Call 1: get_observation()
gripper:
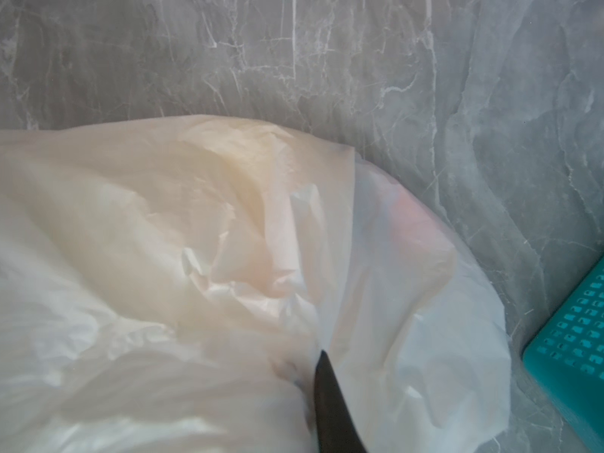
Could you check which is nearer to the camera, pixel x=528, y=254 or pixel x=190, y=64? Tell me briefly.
Pixel x=190, y=64 is closer to the camera.
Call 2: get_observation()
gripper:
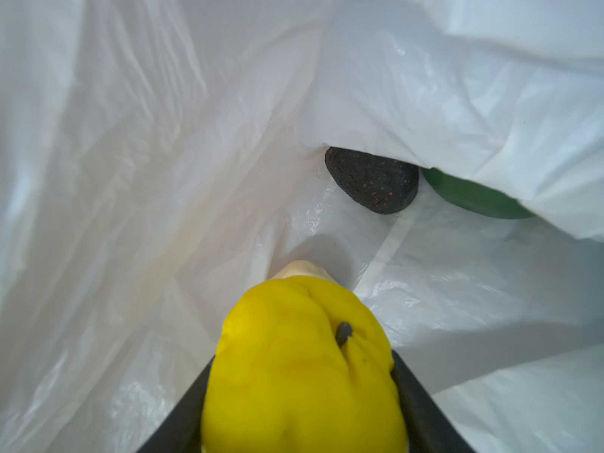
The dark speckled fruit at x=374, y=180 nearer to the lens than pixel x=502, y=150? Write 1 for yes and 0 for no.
0
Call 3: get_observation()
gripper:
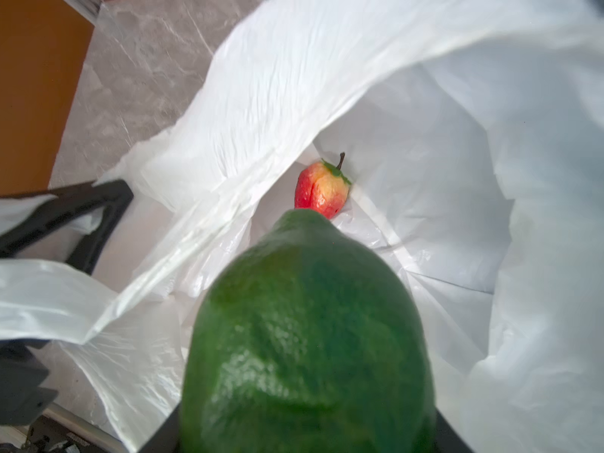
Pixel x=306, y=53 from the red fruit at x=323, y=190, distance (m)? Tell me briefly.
Looks like 0.190 metres.
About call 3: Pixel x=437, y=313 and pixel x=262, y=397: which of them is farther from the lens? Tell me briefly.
Pixel x=437, y=313, I'd say.
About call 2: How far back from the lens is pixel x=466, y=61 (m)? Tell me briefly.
Close to 0.069 metres.
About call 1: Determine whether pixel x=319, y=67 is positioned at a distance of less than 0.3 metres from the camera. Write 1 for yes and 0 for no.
1
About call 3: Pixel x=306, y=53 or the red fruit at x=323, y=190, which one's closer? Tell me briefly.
It's pixel x=306, y=53.
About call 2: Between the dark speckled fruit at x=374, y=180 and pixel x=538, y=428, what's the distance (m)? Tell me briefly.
Best guess: 0.173 metres.
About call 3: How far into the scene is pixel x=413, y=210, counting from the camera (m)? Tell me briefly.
The camera is 0.267 metres from pixel x=413, y=210.
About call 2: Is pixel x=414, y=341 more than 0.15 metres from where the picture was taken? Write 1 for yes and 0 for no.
1
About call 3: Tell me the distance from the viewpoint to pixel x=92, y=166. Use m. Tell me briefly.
Its depth is about 0.470 metres.
